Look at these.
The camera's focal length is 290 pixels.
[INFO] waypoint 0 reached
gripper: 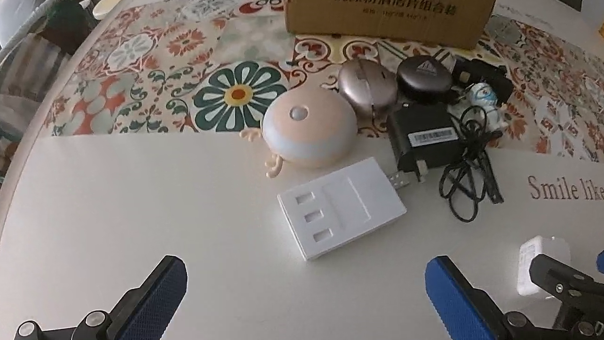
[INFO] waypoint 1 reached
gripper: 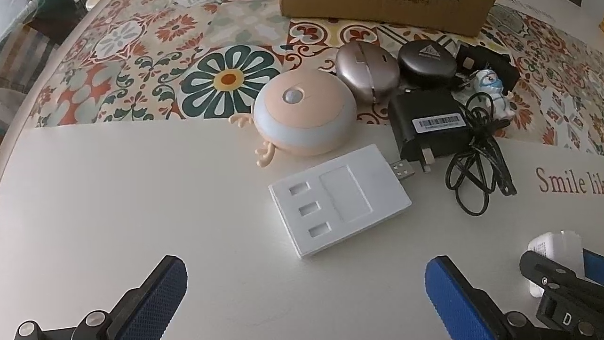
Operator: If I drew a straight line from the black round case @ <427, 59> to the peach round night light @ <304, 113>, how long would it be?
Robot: approx. 12.2 centimeters
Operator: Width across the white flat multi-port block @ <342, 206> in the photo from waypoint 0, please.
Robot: approx. 4.8 centimeters
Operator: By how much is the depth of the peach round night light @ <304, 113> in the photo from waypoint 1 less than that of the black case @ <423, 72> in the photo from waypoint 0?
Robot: 5.4 centimeters
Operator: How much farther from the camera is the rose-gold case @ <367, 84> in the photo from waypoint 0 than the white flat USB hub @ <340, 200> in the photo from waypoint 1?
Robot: 5.4 centimeters
